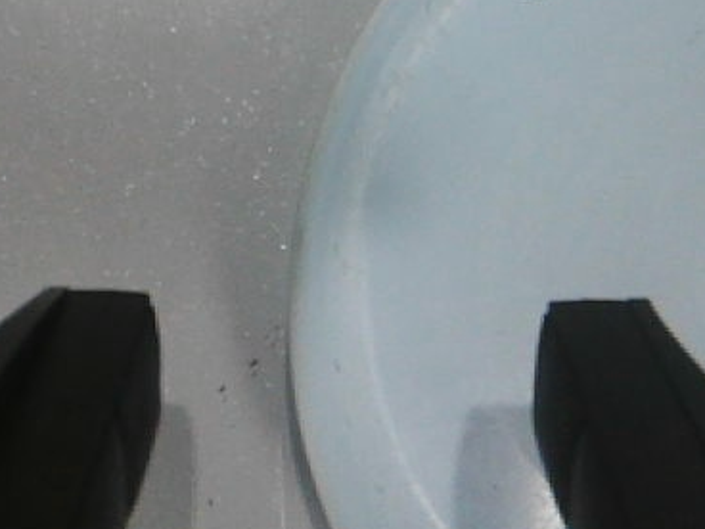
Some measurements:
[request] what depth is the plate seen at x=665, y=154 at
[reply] 184 millimeters, roughly.
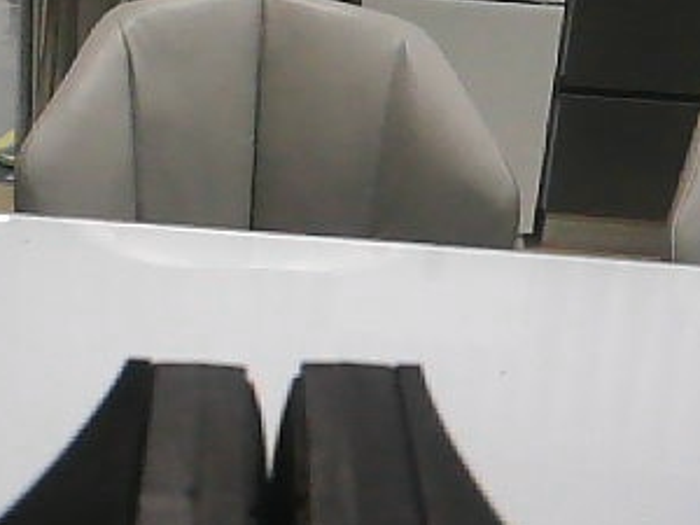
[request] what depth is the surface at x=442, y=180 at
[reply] 1127 millimeters, roughly.
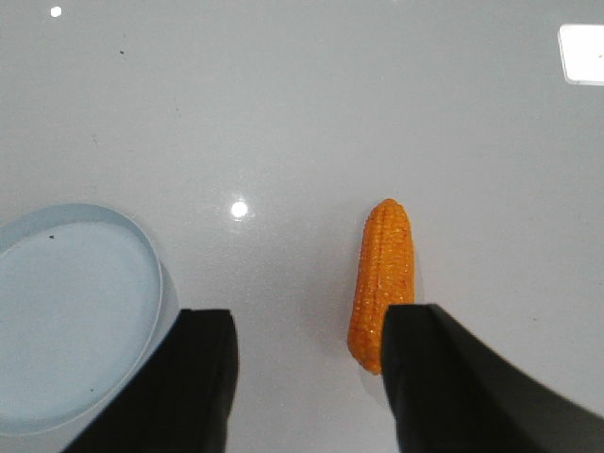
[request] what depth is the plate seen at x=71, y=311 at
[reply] 381 millimeters, roughly.
